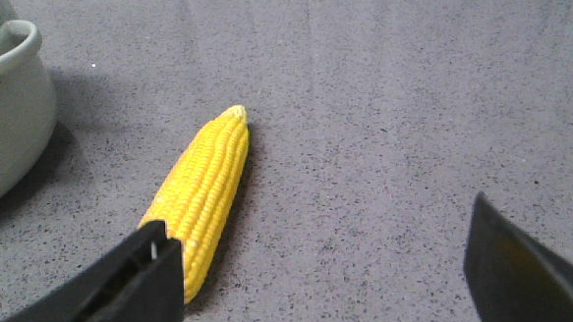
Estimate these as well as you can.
left or right for the corn at (202,194) Left, no doubt.
Give the depth of the corn at (202,194) relative to the camera. 315 millimeters or so.
